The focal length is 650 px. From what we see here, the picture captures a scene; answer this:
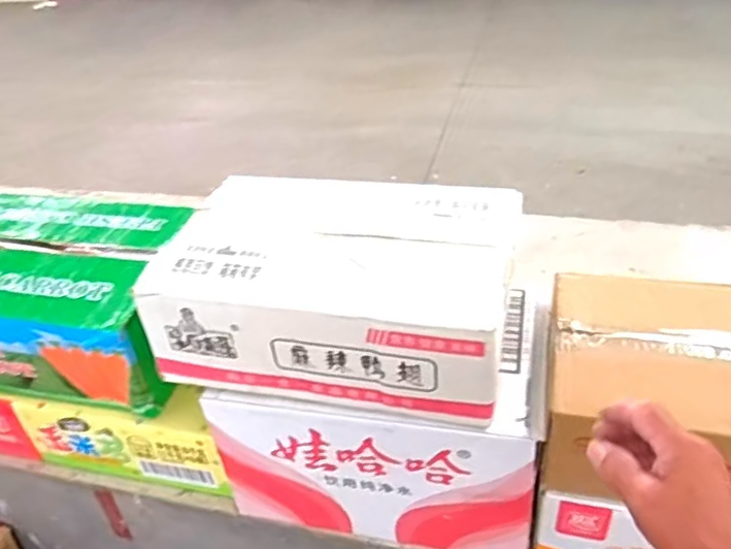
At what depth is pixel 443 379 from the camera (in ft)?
2.07

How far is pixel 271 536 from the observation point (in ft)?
2.88

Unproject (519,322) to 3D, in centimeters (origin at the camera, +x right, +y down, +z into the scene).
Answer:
(18.4, 5.8, 77.8)

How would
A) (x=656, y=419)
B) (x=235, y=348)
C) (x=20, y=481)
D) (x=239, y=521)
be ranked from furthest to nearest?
(x=20, y=481) > (x=239, y=521) > (x=235, y=348) > (x=656, y=419)

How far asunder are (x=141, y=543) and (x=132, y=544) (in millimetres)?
20

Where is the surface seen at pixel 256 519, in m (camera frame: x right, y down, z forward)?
(-0.148, 0.332, 0.860)

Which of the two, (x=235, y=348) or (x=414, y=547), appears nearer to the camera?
(x=235, y=348)

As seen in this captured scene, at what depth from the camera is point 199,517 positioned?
0.90 meters

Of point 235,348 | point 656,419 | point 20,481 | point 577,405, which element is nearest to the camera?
point 656,419

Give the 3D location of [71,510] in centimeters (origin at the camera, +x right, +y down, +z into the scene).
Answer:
(-46.9, 37.6, 101.0)

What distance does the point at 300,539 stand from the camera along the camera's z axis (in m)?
0.86

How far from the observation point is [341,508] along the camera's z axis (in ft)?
2.65

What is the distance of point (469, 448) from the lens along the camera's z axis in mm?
681

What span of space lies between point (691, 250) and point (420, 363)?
2.717 feet

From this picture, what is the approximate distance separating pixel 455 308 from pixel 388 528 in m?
0.35

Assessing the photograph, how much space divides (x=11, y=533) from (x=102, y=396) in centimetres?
48.5

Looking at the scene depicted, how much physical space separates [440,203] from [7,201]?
2.116 ft

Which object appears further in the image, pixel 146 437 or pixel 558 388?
pixel 146 437

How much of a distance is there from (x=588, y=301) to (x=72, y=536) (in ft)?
2.95

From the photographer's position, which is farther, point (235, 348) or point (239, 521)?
point (239, 521)

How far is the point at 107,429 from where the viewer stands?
2.831 ft

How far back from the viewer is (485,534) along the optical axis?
762 mm

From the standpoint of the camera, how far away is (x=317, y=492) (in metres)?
0.80
